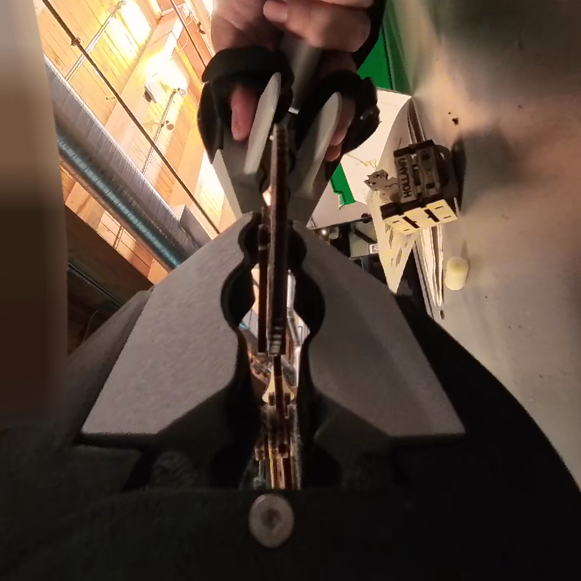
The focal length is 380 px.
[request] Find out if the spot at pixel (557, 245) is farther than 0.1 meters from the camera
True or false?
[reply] False.
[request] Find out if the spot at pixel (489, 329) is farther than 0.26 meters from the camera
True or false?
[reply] False.
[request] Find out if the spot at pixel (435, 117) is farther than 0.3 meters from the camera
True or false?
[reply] False.
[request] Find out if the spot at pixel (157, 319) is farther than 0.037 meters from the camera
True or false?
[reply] True.
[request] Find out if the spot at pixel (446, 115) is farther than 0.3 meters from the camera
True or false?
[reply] False.
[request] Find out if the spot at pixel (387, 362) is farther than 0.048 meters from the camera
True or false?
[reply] True.
